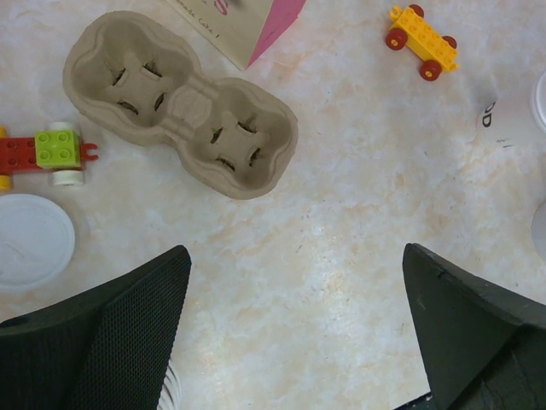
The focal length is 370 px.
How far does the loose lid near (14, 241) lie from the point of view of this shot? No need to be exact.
I'd estimate 36 centimeters.
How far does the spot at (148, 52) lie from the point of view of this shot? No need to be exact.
I'd estimate 36 centimeters.
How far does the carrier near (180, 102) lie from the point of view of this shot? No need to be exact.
I'd estimate 35 centimeters.
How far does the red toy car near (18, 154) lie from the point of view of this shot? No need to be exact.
I'd estimate 36 centimeters.
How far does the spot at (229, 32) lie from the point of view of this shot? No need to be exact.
I'd estimate 40 centimeters.
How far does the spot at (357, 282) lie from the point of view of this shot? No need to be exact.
I'd estimate 46 centimeters.
